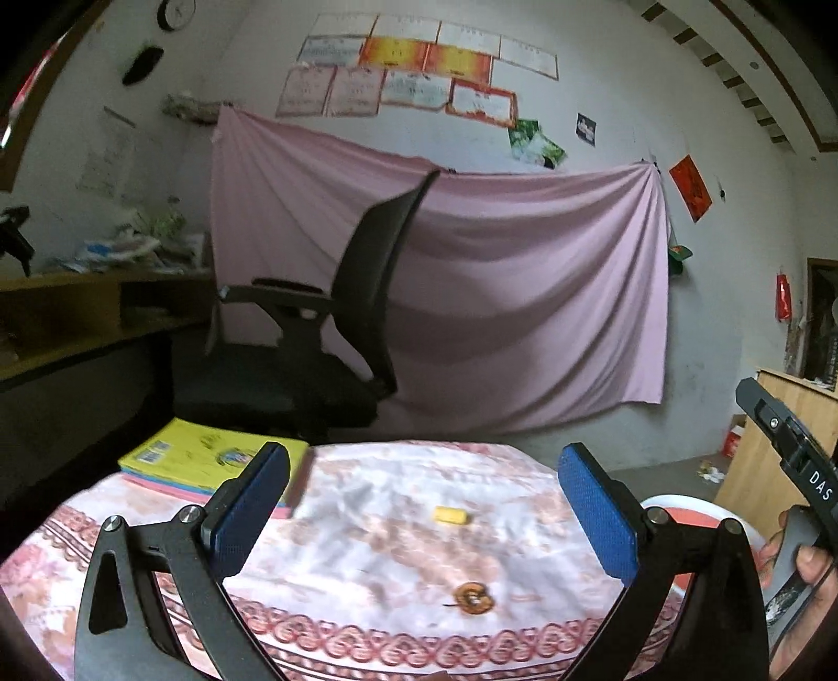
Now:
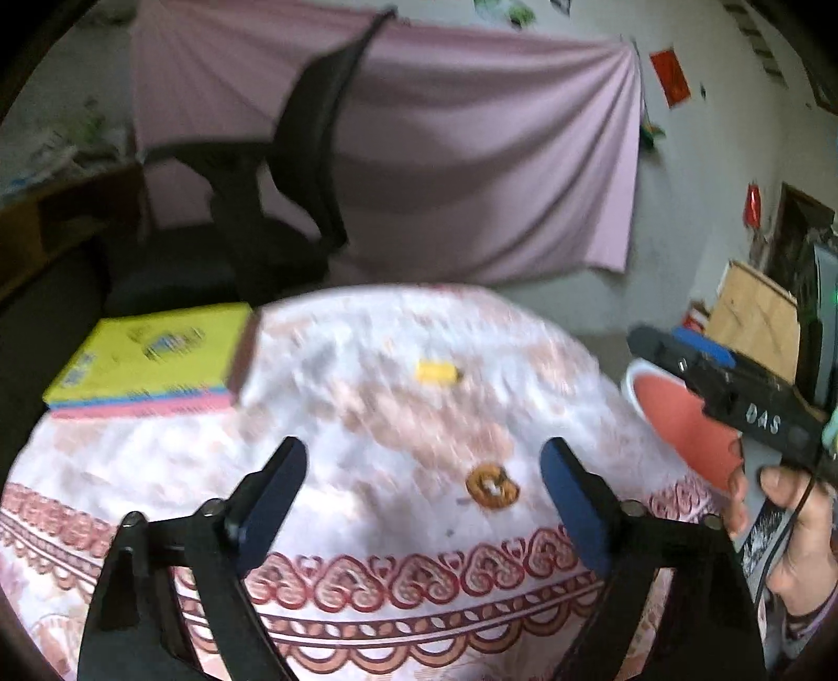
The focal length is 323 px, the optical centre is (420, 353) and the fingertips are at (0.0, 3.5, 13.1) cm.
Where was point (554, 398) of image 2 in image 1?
[547, 539]
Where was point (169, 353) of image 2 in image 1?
[238, 466]
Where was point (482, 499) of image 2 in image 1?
[464, 606]
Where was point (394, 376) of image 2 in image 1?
[415, 516]
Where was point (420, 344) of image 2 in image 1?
[440, 492]
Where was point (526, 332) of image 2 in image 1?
[534, 485]
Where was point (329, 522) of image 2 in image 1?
[348, 604]
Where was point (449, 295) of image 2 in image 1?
[472, 452]
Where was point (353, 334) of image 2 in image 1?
[388, 480]
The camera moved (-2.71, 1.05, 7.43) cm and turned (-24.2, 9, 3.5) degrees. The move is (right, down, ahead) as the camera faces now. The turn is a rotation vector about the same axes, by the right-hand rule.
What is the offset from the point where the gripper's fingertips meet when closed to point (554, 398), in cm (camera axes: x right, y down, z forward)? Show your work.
Match in image 1: (547, 539)
Lens distortion: too large to triangulate
Estimated depth: about 24.5 cm
Right of the camera: about 10.9 cm
Down from the camera: about 3.6 cm
From the fingertips = (right, down, depth) - fingertips = (10.9, 3.6, 24.5) - (0.0, 3.5, 13.1) = (10.9, 0.1, 11.4) cm
Would the fingertips close on that exact spot? no
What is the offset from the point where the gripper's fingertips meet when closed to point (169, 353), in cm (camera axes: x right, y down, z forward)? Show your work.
Match in image 1: (238, 466)
Lens distortion: too large to triangulate
Estimated depth: about 20.8 cm
Right of the camera: about -20.8 cm
Down from the camera: about 0.0 cm
From the fingertips = (right, down, depth) - fingertips = (-20.8, 0.0, 20.8) - (0.0, 3.5, 13.1) = (-20.8, -3.5, 7.7) cm
Would the fingertips close on that exact spot? no
